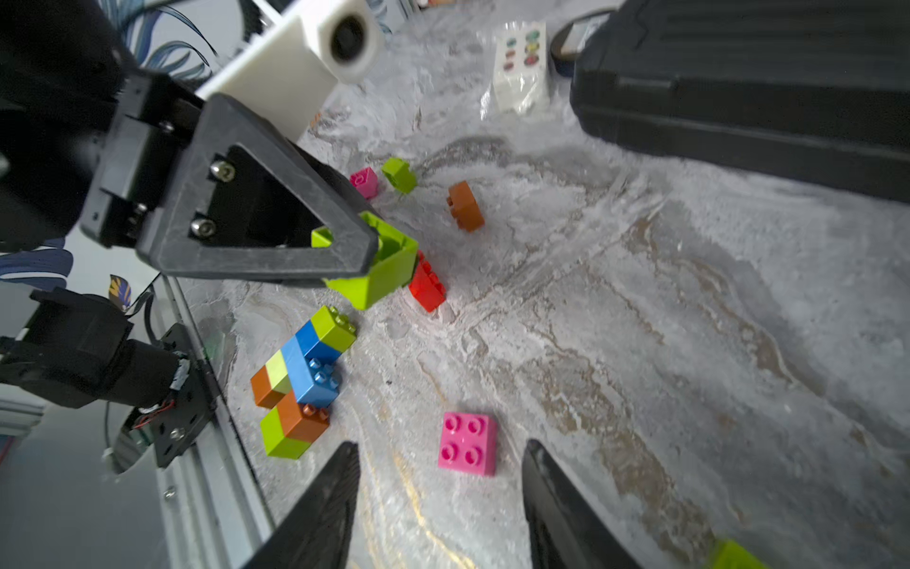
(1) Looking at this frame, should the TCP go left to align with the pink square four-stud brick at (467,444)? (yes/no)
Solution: No.
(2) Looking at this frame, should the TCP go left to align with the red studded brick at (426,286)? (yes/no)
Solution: Yes.
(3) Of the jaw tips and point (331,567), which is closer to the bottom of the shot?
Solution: Point (331,567) is closer to the bottom edge than the jaw tips.
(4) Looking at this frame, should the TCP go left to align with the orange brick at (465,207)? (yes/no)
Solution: No.
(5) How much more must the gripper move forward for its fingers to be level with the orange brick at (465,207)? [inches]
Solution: I'd say 8.8 inches.
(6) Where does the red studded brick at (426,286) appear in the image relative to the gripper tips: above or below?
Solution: In the image, the red studded brick at (426,286) is above the gripper tips.
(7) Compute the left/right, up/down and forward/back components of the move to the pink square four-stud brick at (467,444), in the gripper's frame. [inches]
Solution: Go 0.6 inches right, 3.5 inches down and 2.9 inches forward.
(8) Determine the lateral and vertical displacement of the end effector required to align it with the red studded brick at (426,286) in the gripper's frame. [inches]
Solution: To line the gripper up with the red studded brick at (426,286) in its own frame, it should move 0.6 inches left and 1.4 inches down.
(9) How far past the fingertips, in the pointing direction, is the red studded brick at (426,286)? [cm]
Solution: Approx. 17.3 centimetres.
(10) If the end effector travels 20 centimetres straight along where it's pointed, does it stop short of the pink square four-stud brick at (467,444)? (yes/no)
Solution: No.
